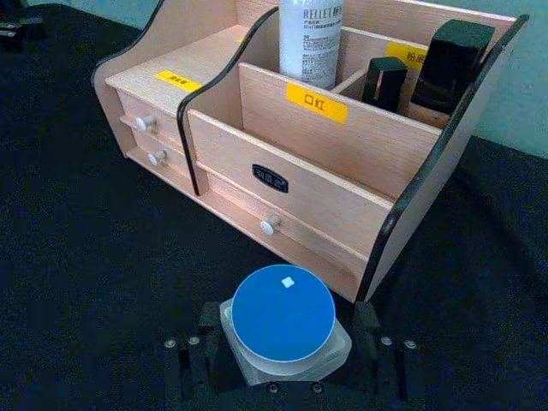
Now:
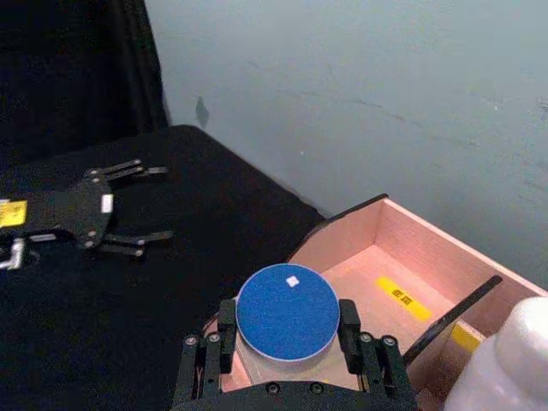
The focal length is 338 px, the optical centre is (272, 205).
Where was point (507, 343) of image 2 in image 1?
out of view
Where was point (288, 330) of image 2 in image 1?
moved
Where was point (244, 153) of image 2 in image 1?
[120, 16]
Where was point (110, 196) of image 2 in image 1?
out of view
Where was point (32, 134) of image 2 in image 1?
out of view
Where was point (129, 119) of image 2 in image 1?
out of view
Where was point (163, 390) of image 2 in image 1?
[75, 168]
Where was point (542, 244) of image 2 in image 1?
out of view
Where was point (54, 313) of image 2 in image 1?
out of view
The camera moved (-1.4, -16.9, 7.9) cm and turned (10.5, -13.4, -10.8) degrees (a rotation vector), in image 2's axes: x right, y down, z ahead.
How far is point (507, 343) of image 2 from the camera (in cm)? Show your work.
Match in image 1: out of view, so can't triangulate
Depth ≈ 14.1 cm
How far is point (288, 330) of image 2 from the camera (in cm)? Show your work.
Match in image 1: it moved, so can't triangulate
Depth ≈ 14.7 cm
